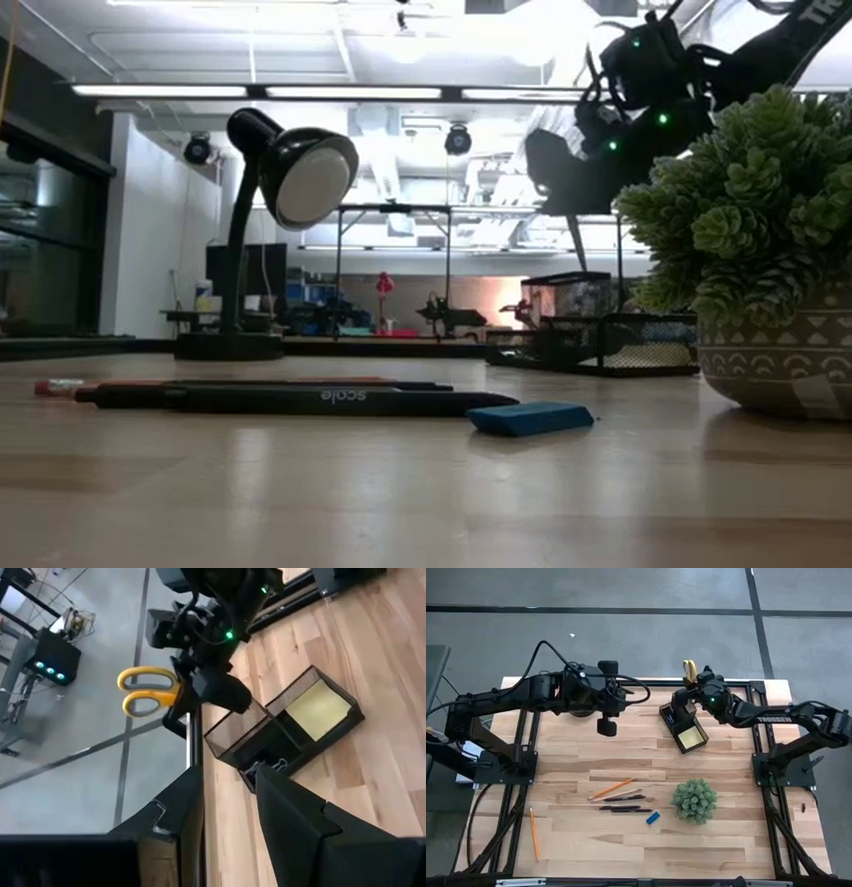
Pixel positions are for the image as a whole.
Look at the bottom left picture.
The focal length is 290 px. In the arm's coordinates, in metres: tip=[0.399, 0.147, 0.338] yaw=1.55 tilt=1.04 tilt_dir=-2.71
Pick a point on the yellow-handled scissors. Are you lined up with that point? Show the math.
Yellow-handled scissors: pixel (147, 690)
Going straight down, the gripper lands at: (389, 860)
Offset right in the picture ≈ -0.193 m
Offset up in the picture ≈ 0.199 m
Picture right, in the arm's axes = (cos(yaw), sin(yaw)) = (cos(1.55), sin(1.55)) = (0.021, 1.000)
Picture up, in the arm's axes = (-sin(yaw), cos(yaw)) = (-1.000, 0.021)
Move = offset right × picture right + offset up × picture up = -0.193 × (0.021, 1.000) + 0.199 × (-1.000, 0.021) = (-0.203, -0.189) m
Goal = tip + move = (0.399, 0.147) + (-0.203, -0.189) = (0.196, -0.042) m
Length of the move = √((-0.203)² + (-0.189)²) = 0.277 m
Lined up (within 0.02 m)? 0.277 ≥ 0.02, so no
